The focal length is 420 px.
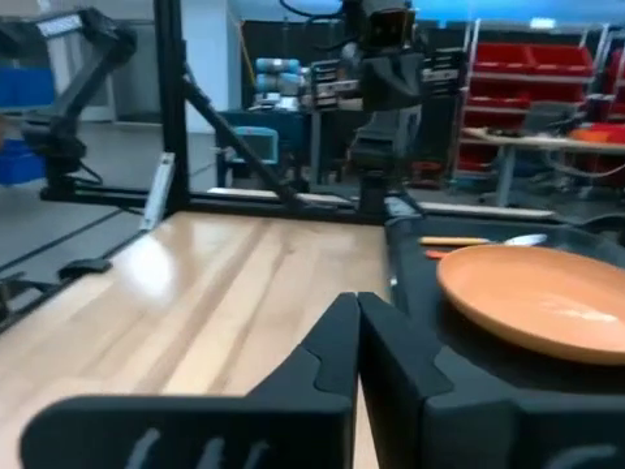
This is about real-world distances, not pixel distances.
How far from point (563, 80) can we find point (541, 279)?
3.877 metres

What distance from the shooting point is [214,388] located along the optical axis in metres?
0.326

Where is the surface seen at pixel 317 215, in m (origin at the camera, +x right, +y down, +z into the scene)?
(0.008, -0.032, 0.725)

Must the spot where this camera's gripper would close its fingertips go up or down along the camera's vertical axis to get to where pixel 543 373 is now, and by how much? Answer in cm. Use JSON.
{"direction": "down", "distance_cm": 10.2}

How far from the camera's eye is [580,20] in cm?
376.7

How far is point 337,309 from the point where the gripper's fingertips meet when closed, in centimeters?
1.6

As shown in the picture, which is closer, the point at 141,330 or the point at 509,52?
the point at 141,330

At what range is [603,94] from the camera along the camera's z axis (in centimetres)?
356.6

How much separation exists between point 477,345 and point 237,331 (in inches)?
9.00

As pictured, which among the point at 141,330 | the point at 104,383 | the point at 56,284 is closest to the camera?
the point at 104,383

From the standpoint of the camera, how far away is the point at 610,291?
19.05 inches

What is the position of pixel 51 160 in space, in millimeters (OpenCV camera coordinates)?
(-477, -134, 763)

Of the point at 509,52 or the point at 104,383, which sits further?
the point at 509,52

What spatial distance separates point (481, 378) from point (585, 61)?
4510 mm

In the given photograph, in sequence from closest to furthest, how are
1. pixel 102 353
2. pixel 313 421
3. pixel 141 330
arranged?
1. pixel 313 421
2. pixel 102 353
3. pixel 141 330

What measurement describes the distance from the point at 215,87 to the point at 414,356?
16.086 feet

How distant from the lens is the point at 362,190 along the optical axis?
0.721 metres

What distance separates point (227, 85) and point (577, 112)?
3334 millimetres

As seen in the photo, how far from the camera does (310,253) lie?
58.3 centimetres

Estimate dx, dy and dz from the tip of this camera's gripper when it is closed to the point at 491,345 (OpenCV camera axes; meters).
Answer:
(0.161, 0.087, 0.292)

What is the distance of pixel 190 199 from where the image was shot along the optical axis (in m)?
0.757

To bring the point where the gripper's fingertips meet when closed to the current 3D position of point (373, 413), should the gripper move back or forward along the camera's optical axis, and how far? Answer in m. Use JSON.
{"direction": "back", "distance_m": 0.022}

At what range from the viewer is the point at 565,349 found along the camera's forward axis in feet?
1.147

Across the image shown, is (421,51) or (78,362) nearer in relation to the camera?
(78,362)

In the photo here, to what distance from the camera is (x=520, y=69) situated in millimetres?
3646

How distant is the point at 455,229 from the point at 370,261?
0.200 metres

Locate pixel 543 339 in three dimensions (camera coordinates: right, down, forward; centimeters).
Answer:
(19.6, 8.9, 35.4)
